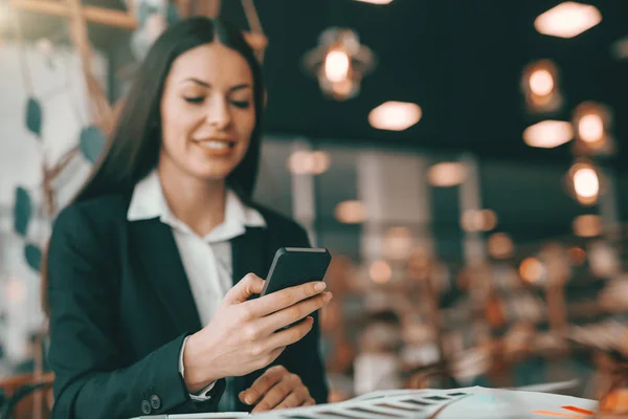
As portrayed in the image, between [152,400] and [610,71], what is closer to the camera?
[152,400]

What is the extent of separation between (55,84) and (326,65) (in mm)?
1504

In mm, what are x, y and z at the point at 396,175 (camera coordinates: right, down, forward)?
(1403, -581, 9852)

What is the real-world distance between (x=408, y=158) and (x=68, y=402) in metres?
9.24

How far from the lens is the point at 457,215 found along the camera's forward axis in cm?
1062

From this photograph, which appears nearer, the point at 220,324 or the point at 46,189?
the point at 220,324

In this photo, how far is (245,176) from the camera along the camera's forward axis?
1413 millimetres

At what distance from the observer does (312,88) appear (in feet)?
21.1

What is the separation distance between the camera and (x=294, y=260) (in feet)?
2.49

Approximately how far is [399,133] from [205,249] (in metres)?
7.27

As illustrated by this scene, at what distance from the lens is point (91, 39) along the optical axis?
3.34 metres

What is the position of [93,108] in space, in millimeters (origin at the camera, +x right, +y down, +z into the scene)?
(-675, -309, 1768)

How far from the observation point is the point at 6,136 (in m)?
4.07

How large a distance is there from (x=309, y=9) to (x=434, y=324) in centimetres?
280

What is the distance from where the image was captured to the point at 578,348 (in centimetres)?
177

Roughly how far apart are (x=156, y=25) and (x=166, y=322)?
97 centimetres

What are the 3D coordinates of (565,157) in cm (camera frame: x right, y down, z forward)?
(442, -91, 1012)

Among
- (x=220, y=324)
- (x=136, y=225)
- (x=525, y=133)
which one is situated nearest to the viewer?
(x=220, y=324)

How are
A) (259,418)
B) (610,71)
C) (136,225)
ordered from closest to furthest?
(259,418), (136,225), (610,71)

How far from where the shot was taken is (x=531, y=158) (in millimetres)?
10000

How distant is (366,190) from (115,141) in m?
8.84

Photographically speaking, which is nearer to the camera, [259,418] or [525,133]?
[259,418]

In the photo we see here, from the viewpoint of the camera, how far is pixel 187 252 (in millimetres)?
1201
